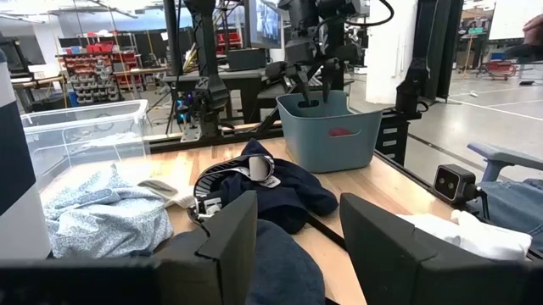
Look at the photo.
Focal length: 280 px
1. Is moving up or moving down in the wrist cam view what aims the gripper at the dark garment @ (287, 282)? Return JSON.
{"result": "down"}
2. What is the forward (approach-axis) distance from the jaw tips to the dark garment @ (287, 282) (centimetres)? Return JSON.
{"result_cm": 15.1}
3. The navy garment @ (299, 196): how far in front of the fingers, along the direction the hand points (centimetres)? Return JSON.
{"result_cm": 30.7}
